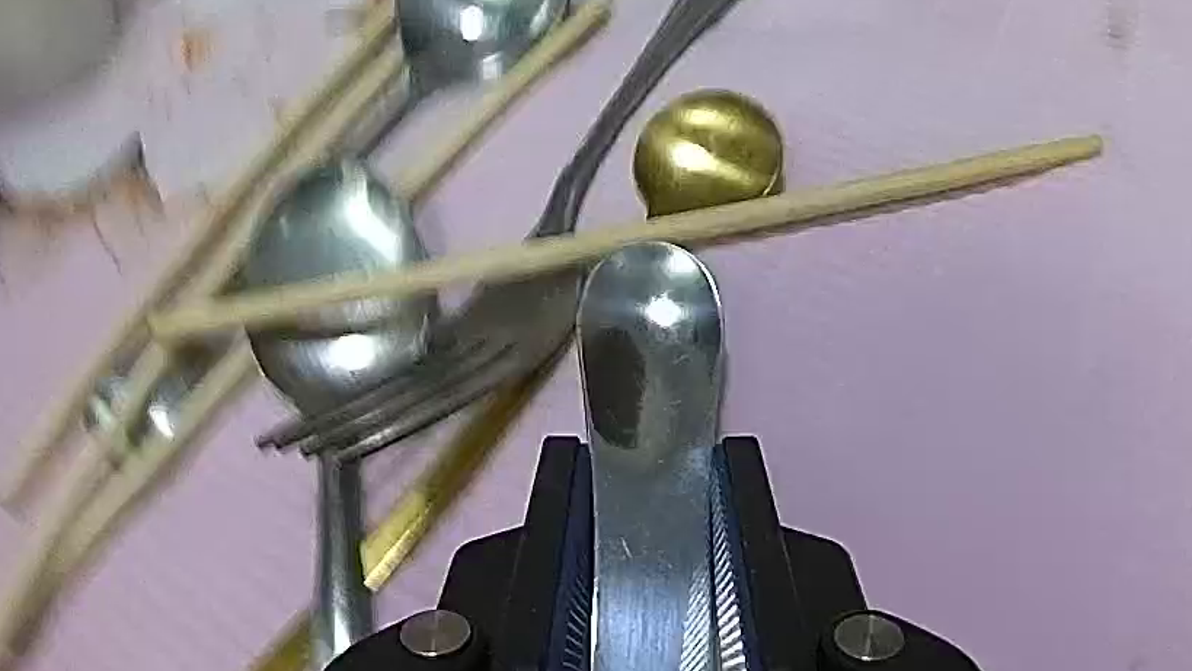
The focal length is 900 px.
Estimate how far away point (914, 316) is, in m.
0.154
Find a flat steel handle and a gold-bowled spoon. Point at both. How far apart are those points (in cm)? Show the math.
Flat steel handle: pixel (655, 660), depth ~ 10.5 cm
Gold-bowled spoon: pixel (708, 150), depth ~ 16.4 cm
Difference across the image ~ 7.0 cm
Depth difference = 16.4 - 10.5 = 5.9 cm
Total distance = sqrt(difference across the image**2 + depth difference**2) = sqrt(7.0**2 + 5.9**2) = 9.2 cm
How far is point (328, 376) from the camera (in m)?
0.146
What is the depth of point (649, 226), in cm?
16.1
